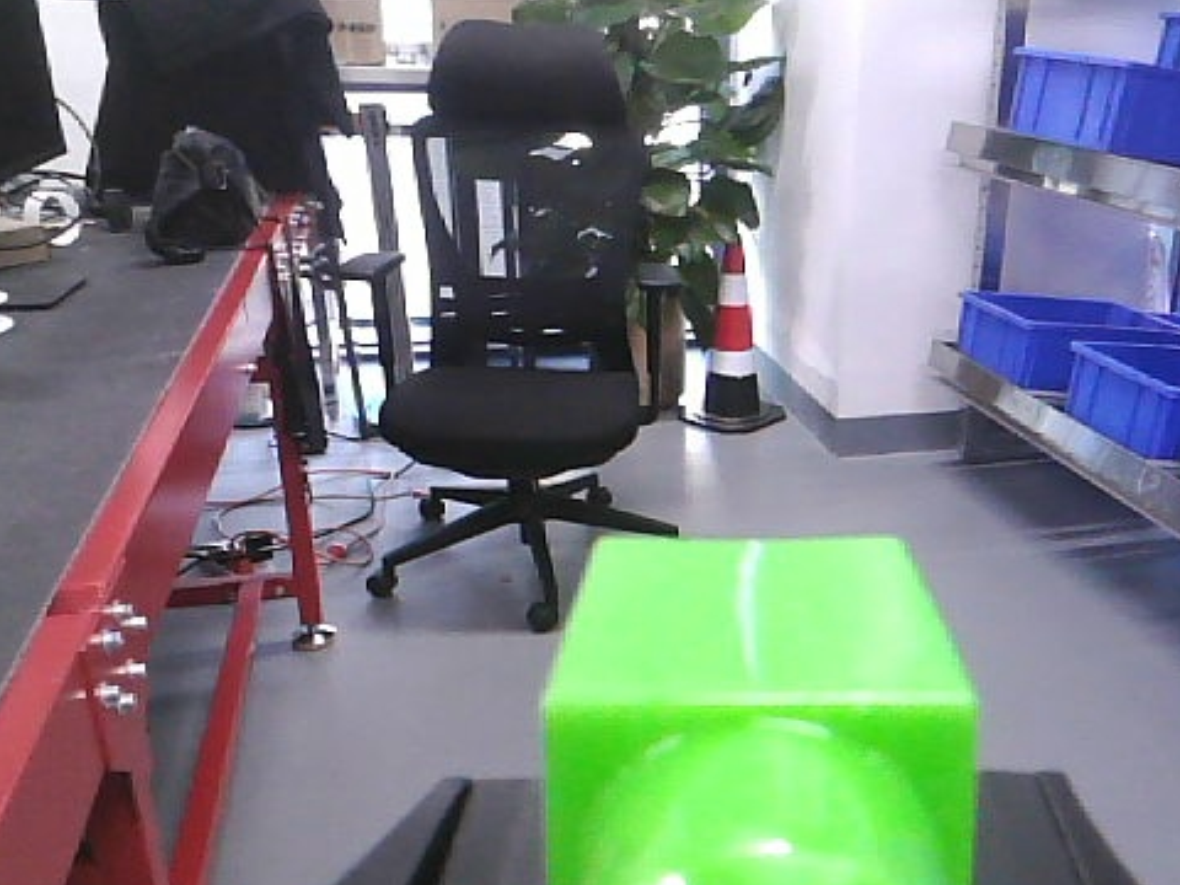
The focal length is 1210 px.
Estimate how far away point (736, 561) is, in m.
0.11
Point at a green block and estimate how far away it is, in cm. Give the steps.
Position in the image: (763, 709)
Opposite edges: (549, 845), (972, 845)
Apparent size = 972 - 549 = 423 px
Real size ≈ 3.1 cm
Depth = focal length * real size / apparent size = 1210 * 3.1 / 423 = 8.9 cm
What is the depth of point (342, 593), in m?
2.42
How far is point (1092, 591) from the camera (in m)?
2.54
